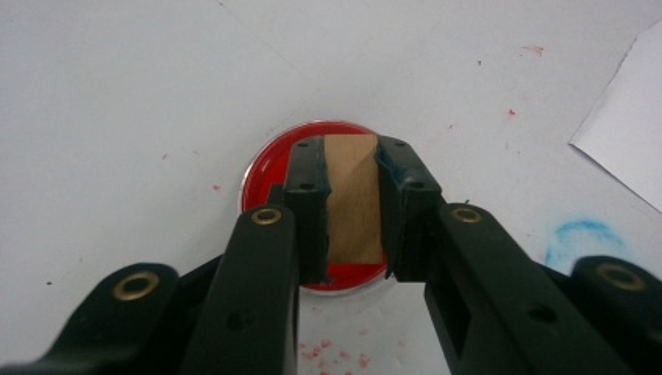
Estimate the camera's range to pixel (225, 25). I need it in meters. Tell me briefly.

The depth is 0.194 metres.

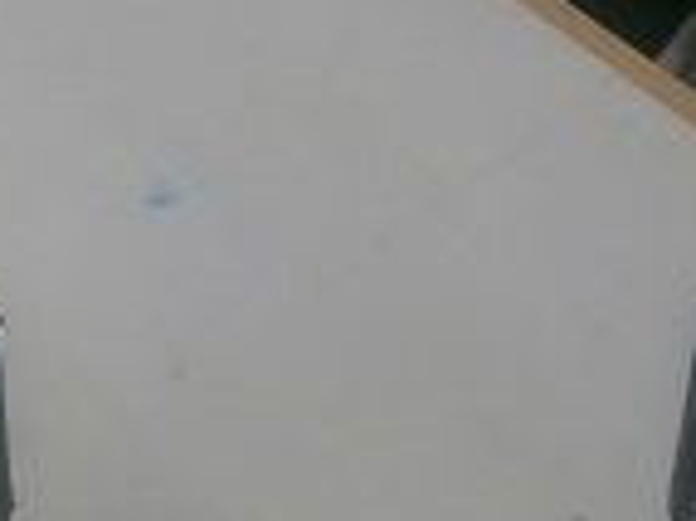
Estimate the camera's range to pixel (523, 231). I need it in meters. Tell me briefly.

The depth is 0.339 metres.

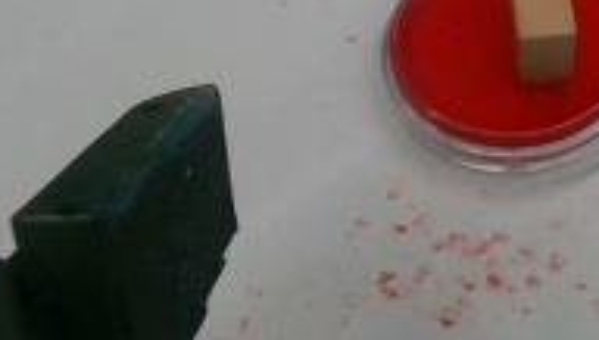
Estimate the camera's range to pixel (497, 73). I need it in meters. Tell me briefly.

The depth is 0.194 metres.

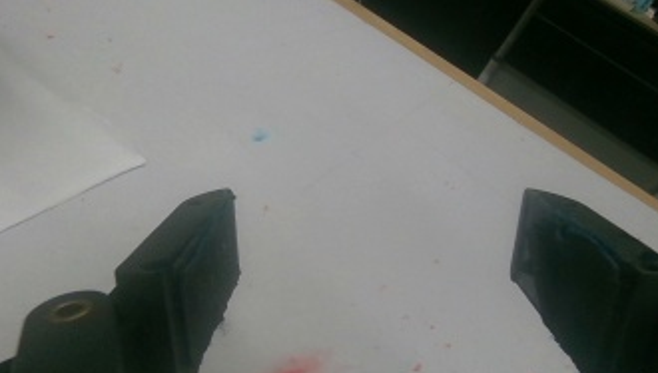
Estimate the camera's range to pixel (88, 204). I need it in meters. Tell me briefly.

The depth is 0.191 metres.

